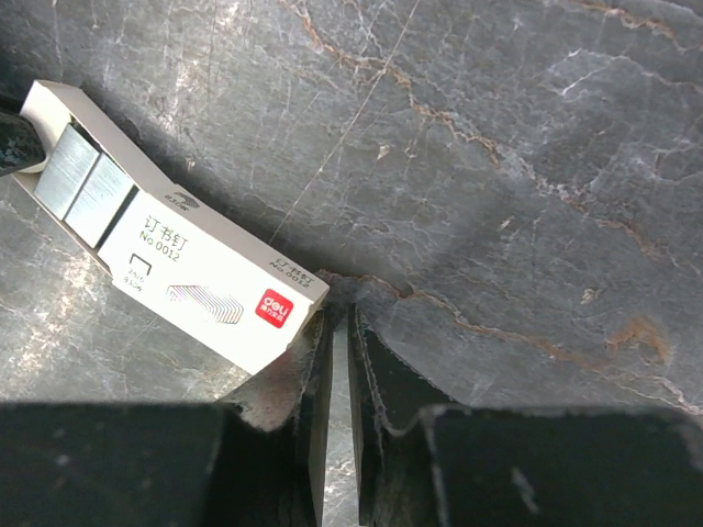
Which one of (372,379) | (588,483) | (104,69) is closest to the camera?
(588,483)

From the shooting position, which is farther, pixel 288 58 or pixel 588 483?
pixel 288 58

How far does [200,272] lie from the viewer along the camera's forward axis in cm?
13.0

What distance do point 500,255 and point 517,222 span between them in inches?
0.42

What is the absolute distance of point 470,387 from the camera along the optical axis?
156 millimetres

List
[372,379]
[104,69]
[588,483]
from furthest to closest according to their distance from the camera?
[104,69] → [372,379] → [588,483]

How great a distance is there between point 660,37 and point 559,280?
6.4 centimetres

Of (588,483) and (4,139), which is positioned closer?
(588,483)

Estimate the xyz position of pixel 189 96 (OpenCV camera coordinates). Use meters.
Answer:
(-0.046, -0.047, 0.133)

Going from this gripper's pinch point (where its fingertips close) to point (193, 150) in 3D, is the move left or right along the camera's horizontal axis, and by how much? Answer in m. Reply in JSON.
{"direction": "left", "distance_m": 0.042}

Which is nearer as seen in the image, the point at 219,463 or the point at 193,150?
the point at 219,463

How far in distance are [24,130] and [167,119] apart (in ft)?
0.129

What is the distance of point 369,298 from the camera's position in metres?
0.149

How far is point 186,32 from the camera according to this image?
12.7 cm

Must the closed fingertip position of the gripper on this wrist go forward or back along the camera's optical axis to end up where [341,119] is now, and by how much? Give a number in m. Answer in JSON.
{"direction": "back", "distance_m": 0.020}

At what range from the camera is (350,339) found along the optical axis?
0.437 feet

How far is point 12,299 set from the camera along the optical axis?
17.2 cm

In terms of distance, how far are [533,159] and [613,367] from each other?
70mm

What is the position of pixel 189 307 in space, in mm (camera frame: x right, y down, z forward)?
(-46, 13, 134)

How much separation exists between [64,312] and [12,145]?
6.7 cm

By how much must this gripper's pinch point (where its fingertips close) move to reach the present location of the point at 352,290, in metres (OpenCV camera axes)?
(0.004, -0.009, -0.001)

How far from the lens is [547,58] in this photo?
116 millimetres

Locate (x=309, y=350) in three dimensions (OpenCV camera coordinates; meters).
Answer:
(-0.010, 0.020, 0.107)

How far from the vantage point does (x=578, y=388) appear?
0.150 m

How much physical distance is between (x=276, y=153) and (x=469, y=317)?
0.076m

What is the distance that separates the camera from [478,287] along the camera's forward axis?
14.2 cm

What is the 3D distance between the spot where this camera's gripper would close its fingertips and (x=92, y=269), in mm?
87
